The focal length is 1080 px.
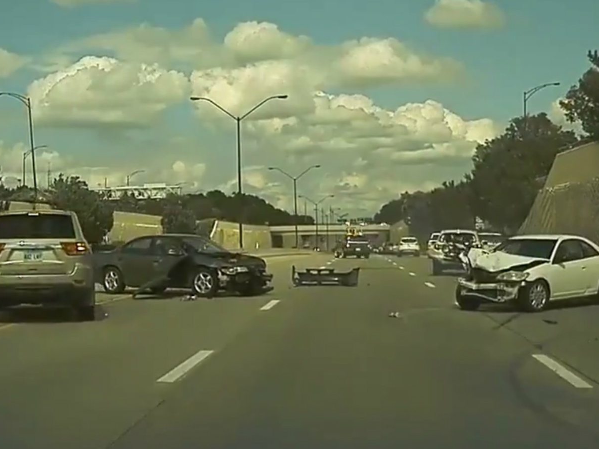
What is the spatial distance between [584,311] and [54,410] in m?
14.6

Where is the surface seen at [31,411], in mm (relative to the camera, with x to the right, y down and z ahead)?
(-2607, 1825, 10543)

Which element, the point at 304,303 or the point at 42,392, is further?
the point at 304,303

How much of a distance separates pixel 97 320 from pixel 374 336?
6.37 metres

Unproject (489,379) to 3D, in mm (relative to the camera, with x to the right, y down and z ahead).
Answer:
(2230, 1821, 12695)

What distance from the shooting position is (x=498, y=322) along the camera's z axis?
66.8 feet

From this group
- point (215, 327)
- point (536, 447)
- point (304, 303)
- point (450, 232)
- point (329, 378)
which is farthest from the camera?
point (450, 232)

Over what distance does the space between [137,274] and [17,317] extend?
7310mm

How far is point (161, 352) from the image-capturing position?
1551 cm

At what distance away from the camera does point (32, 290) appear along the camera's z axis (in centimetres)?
1982

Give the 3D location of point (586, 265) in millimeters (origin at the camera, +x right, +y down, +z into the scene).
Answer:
(6241, 894, 23470)

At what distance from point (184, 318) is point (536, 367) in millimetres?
9445

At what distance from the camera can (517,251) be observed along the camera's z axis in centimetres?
2318

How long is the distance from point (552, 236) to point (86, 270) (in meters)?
9.92

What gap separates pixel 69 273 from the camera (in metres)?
20.0

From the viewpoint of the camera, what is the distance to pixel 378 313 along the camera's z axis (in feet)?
74.3

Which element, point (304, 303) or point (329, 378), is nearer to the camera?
point (329, 378)

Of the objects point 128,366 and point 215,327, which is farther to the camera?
point 215,327

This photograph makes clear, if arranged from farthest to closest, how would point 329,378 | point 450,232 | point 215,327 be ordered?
point 450,232 > point 215,327 > point 329,378

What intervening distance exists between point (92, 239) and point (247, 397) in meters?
66.1

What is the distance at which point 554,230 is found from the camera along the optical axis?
58.4m

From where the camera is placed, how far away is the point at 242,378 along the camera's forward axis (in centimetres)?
1275

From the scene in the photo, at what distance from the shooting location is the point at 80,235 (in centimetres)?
2044
